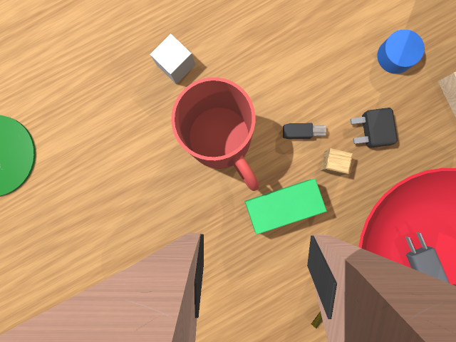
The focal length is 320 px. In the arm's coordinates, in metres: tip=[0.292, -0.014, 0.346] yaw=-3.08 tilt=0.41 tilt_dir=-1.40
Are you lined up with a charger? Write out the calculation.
Charger: pixel (377, 127)
Spot straight below the gripper: (242, 208)
Offset right in the picture ≈ 0.143 m
Offset up in the picture ≈ 0.089 m
Picture right, in the arm's axes = (cos(yaw), sin(yaw)) = (cos(-3.08), sin(-3.08)) = (-0.998, -0.062)
Picture up, in the arm's axes = (-sin(yaw), cos(yaw)) = (0.062, -0.998)
Move = offset right × picture right + offset up × picture up = 0.143 × (-0.998, -0.062) + 0.089 × (0.062, -0.998) = (-0.137, -0.098) m
Target = tip + move = (0.292, -0.014) + (-0.137, -0.098) = (0.155, -0.112) m
Distance to move = √((-0.137)² + (-0.098)²) = 0.168 m
Lined up (within 0.02 m)? 0.168 ≥ 0.02, so no
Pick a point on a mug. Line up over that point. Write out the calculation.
Mug: pixel (216, 125)
Spot straight below the gripper: (242, 208)
Offset right in the picture ≈ -0.031 m
Offset up in the picture ≈ 0.094 m
Picture right, in the arm's axes = (cos(yaw), sin(yaw)) = (cos(-3.08), sin(-3.08)) = (-0.998, -0.062)
Picture up, in the arm's axes = (-sin(yaw), cos(yaw)) = (0.062, -0.998)
Move = offset right × picture right + offset up × picture up = -0.031 × (-0.998, -0.062) + 0.094 × (0.062, -0.998) = (0.037, -0.092) m
Target = tip + move = (0.292, -0.014) + (0.037, -0.092) = (0.329, -0.106) m
Distance to move = √(0.037² + (-0.092)²) = 0.099 m
Lined up to begin with (within 0.02 m)? 0.099 ≥ 0.02, so no
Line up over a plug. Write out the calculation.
Plug: pixel (303, 131)
Spot straight below the gripper: (242, 208)
Offset right in the picture ≈ 0.065 m
Offset up in the picture ≈ 0.086 m
Picture right, in the arm's axes = (cos(yaw), sin(yaw)) = (cos(-3.08), sin(-3.08)) = (-0.998, -0.062)
Picture up, in the arm's axes = (-sin(yaw), cos(yaw)) = (0.062, -0.998)
Move = offset right × picture right + offset up × picture up = 0.065 × (-0.998, -0.062) + 0.086 × (0.062, -0.998) = (-0.060, -0.090) m
Target = tip + move = (0.292, -0.014) + (-0.060, -0.090) = (0.232, -0.104) m
Distance to move = √((-0.060)² + (-0.090)²) = 0.108 m
Lined up to begin with (within 0.02 m)? 0.108 ≥ 0.02, so no
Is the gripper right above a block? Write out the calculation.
Block: pixel (285, 206)
Spot straight below the gripper: (242, 208)
Offset right in the picture ≈ 0.042 m
Offset up in the picture ≈ 0.004 m
Picture right, in the arm's axes = (cos(yaw), sin(yaw)) = (cos(-3.08), sin(-3.08)) = (-0.998, -0.062)
Picture up, in the arm's axes = (-sin(yaw), cos(yaw)) = (0.062, -0.998)
Move = offset right × picture right + offset up × picture up = 0.042 × (-0.998, -0.062) + 0.004 × (0.062, -0.998) = (-0.042, -0.007) m
Target = tip + move = (0.292, -0.014) + (-0.042, -0.007) = (0.250, -0.021) m
Distance to move = √((-0.042)² + (-0.007)²) = 0.043 m
Lined up (within 0.02 m)? 0.043 ≥ 0.02, so no
